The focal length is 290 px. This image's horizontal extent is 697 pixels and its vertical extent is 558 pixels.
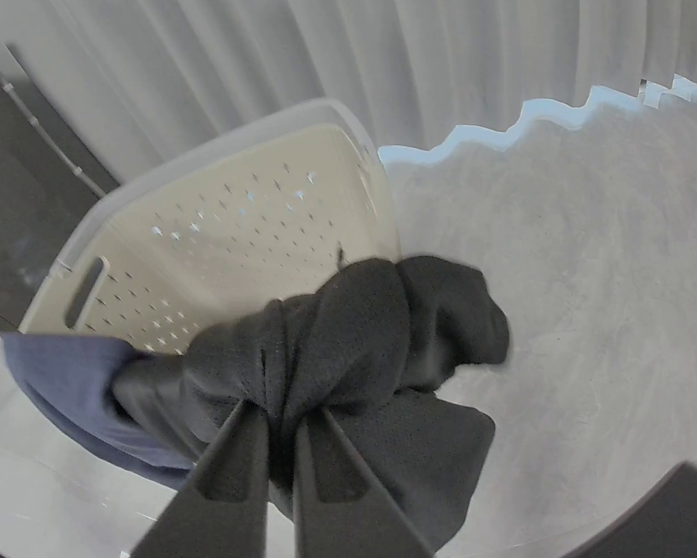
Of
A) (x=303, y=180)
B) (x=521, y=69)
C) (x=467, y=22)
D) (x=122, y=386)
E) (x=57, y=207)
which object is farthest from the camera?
(x=521, y=69)

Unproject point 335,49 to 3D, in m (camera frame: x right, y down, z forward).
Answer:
(-0.004, -0.455, 0.483)

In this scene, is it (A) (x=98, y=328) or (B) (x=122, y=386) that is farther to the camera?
(A) (x=98, y=328)

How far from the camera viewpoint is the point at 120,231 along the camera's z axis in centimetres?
33.3

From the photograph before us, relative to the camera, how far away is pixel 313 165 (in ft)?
1.01

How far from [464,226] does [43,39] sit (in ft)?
3.49

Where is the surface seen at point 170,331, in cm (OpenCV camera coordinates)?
(-28.2, 9.4, 41.7)

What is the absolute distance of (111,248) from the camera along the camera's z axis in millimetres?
324

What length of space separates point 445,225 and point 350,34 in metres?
0.43

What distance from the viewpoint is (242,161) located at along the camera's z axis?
0.976ft

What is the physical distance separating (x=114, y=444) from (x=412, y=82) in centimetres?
77.7

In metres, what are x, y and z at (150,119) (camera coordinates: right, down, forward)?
(-0.452, -0.373, 0.516)

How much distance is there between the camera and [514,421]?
1.236 feet

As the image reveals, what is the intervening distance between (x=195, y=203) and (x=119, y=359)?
236 mm

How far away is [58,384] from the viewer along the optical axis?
15.1 cm

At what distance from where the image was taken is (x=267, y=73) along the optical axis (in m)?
0.52

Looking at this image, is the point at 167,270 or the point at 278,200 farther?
the point at 167,270

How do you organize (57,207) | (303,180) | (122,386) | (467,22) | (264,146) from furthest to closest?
(467,22), (57,207), (303,180), (264,146), (122,386)

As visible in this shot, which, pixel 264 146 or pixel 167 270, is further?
pixel 167 270

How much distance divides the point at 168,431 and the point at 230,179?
27.4cm

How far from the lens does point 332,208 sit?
0.36m

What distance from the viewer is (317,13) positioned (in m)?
0.42

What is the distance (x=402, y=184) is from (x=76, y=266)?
2.234ft
